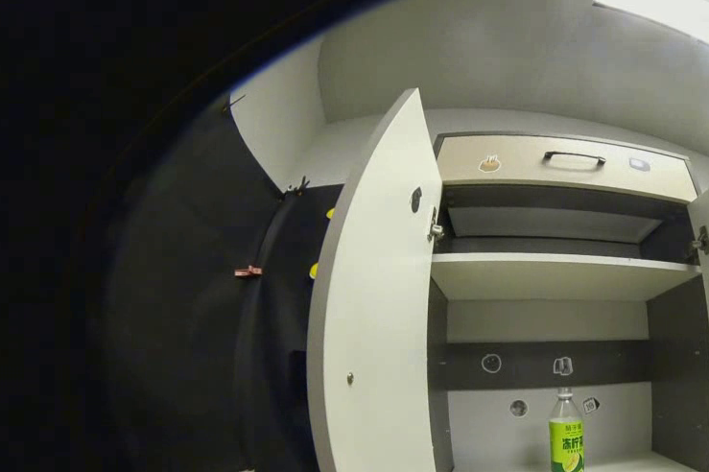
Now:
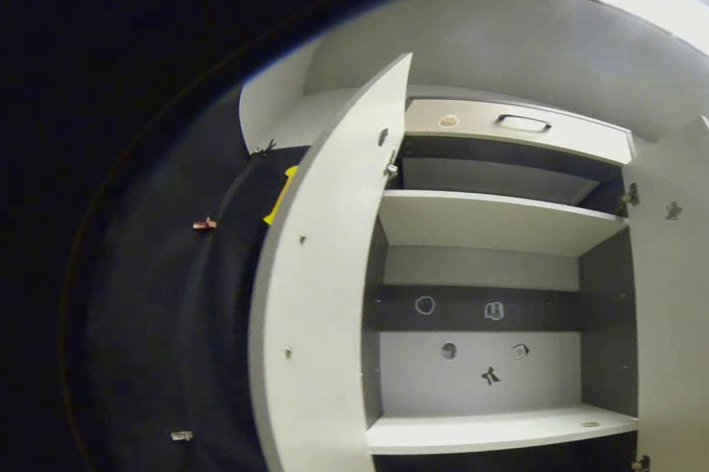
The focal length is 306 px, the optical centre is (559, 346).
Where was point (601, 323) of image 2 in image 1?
[672, 371]
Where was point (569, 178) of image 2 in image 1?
[629, 219]
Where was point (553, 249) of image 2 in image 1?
[618, 296]
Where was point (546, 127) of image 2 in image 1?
[598, 163]
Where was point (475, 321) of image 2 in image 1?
[543, 378]
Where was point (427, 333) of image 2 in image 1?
[495, 391]
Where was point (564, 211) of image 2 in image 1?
[630, 265]
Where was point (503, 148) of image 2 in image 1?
[554, 192]
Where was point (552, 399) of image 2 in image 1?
[622, 451]
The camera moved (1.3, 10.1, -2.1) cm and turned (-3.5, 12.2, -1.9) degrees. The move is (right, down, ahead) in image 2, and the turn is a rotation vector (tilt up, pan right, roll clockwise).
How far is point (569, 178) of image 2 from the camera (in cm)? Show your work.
Same point in image 1: (629, 219)
Lens distortion: too large to triangulate
Estimated depth ~ 63.4 cm
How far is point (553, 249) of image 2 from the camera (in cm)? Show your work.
Same point in image 1: (618, 296)
Lens distortion: too large to triangulate
Estimated depth ~ 75.1 cm
